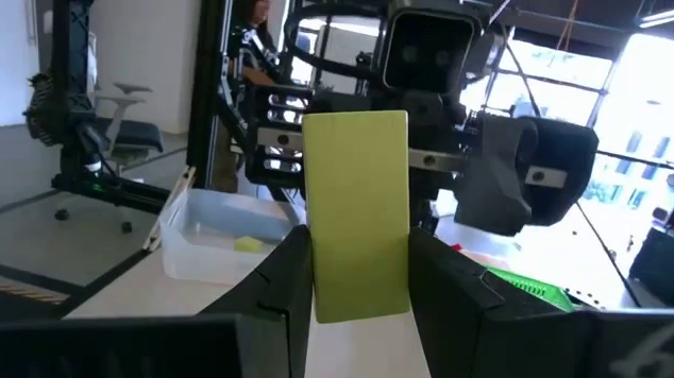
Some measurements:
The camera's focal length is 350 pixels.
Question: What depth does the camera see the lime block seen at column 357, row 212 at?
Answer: Approx. 0.098m

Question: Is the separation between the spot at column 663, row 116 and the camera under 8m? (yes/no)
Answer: Yes

